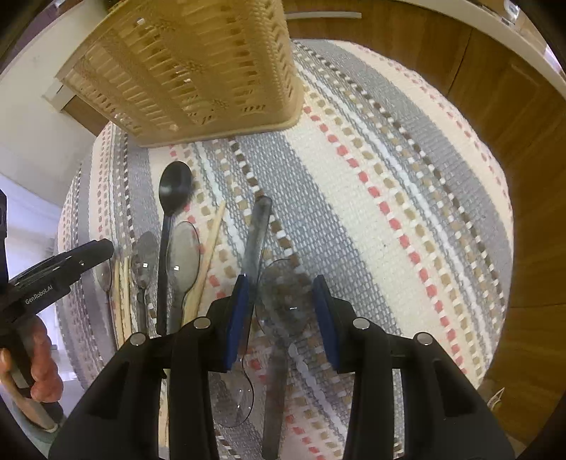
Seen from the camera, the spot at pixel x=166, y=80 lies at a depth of 111 mm.
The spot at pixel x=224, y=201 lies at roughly 166 mm from the camera.
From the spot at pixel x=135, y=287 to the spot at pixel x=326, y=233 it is 177 mm.
